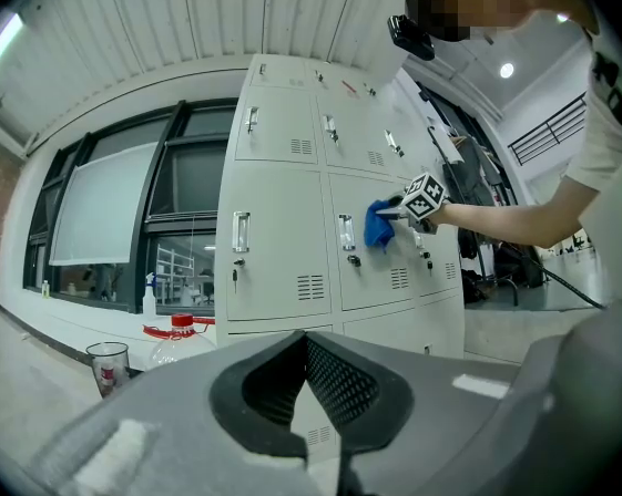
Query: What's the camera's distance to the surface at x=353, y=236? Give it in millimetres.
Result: 474 mm
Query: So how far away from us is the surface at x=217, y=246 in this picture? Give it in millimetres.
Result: 371 mm
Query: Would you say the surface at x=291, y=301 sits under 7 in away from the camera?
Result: no
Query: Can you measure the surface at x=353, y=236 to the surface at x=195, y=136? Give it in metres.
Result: 1.496 m
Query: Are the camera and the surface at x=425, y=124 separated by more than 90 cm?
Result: yes
